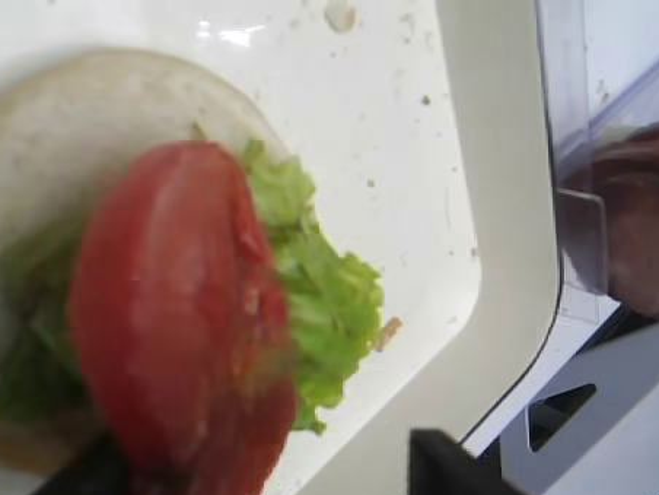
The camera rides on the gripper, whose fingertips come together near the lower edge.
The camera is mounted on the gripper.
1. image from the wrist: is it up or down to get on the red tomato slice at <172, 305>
Up
